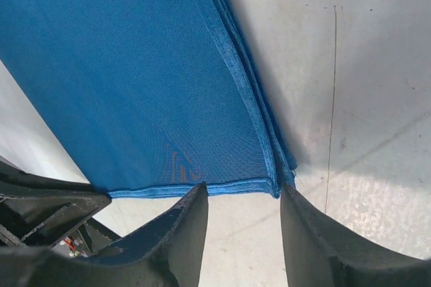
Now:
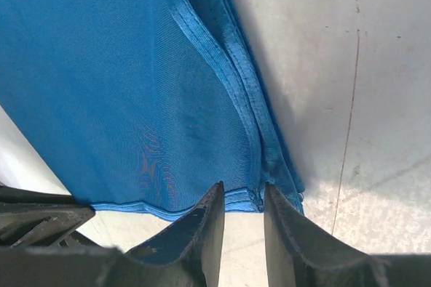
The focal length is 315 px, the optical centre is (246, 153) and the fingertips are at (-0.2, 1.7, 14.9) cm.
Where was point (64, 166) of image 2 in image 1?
[84, 156]
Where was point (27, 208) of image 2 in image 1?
[49, 194]
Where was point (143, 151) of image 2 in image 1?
[155, 140]
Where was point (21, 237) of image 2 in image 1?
[44, 220]
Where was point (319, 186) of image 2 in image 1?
[310, 162]
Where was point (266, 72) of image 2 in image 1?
[256, 52]
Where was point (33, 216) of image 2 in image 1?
[55, 201]
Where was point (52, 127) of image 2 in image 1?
[71, 116]
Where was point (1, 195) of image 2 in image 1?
[27, 181]
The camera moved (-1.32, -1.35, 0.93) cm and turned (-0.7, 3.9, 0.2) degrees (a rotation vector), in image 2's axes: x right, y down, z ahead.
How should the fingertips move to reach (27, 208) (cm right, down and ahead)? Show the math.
In image 1: (49, 194)
Lens distortion: small, but the point shifts too little to triangulate reliably
Estimated depth ≈ 26.5 cm
Right of the camera ≈ -18.7 cm
Down from the camera ≈ 4.7 cm
From the fingertips = (right, down, depth) - fingertips = (-18.7, 4.7, 26.5) - (-0.2, 1.7, 14.9) = (-18.5, 3.0, 11.6) cm
Between the fingers? no
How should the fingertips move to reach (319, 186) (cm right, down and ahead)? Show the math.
In image 1: (310, 162)
Lens distortion: small
Corrected for the turn = (310, 162) rotated by (0.7, -3.9, -0.2) degrees = (288, 158)
Disparity in x = 288 - 319 = -31 px
Pixels from centre = 288 - 246 = 42 px
Depth = (focal length * move right - pixels from centre * move ahead) / disparity = (315 * (-1.32) - 42 * 0.93) / (-31) = (-415.8 - 39.06) / (-31) = -454.86 / (-31) = 14.7 cm
Right of the camera = (x - centre x) * depth / focal length = (319 - 246) * 14.7 / 315 = 3.4 cm
Down from the camera = (y - centre y) * depth / focal length = (186 - 153) * 14.7 / 315 = 1.5 cm
From the fingertips = (right, down, depth) - fingertips = (3.4, 1.5, 14.7) - (-0.2, 1.7, 14.9) = (3.6, -0.2, -0.2) cm
Between the fingers? maybe
